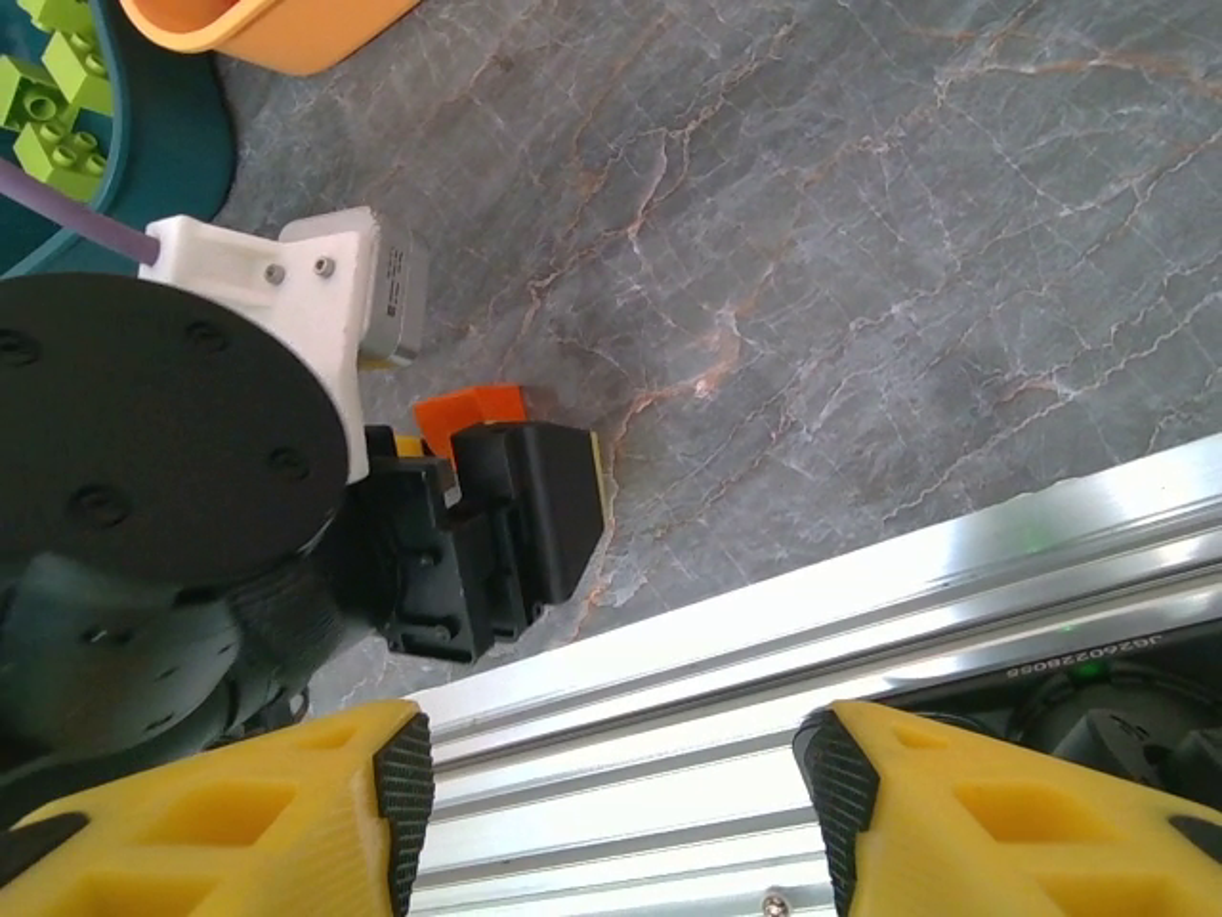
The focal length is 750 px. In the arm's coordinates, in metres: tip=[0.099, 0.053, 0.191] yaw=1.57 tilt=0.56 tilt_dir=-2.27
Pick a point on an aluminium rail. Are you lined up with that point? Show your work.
Aluminium rail: pixel (860, 614)
Where the gripper would land: (852, 503)
Gap right in the image ≈ 0.004 m
Gap up in the image ≈ -0.039 m
Image right, in the arm's axes = (cos(yaw), sin(yaw)) = (cos(1.57), sin(1.57)) = (0.001, 1.000)
Image up, in the arm's axes = (-sin(yaw), cos(yaw)) = (-1.000, 0.001)
Move = gap right · image right + gap up · image up = 0.004 · (0.001, 1.000) + (-0.039) · (-1.000, 0.001) = (0.039, 0.004) m
Target = tip + move = (0.099, 0.053) + (0.039, 0.004) = (0.138, 0.057) m
Distance to move = √(0.039² + 0.004²) = 0.039 m
Lined up (within 0.02 m)? 0.039 ≥ 0.02, so no
